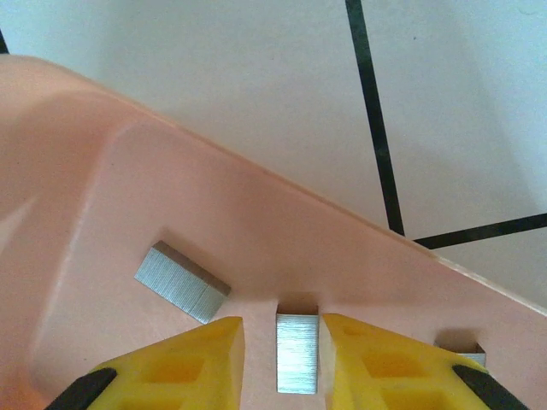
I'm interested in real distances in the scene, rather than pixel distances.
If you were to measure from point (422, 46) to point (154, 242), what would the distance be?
3.71 inches

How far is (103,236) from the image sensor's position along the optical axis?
107 millimetres

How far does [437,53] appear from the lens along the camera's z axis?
0.09m

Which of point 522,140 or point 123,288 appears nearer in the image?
point 522,140

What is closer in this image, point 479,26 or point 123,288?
point 479,26

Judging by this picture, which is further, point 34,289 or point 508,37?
point 34,289

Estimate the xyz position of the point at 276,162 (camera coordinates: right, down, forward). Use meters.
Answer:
(0.001, -0.013, 0.096)

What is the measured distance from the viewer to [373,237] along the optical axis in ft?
0.32

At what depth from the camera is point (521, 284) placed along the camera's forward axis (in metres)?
0.10

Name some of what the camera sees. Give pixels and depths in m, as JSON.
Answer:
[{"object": "tray wall", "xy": [256, 213], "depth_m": 0.099}]

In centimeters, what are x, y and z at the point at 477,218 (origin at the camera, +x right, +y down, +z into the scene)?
(5.8, 0.3, 9.4)

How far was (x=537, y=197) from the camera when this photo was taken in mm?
92

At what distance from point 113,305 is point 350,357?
0.08 m

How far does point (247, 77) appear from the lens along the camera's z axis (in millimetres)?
93

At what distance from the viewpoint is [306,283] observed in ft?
0.34

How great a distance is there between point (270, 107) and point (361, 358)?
0.218 ft

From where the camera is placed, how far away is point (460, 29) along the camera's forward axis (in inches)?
3.35

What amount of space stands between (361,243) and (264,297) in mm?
34
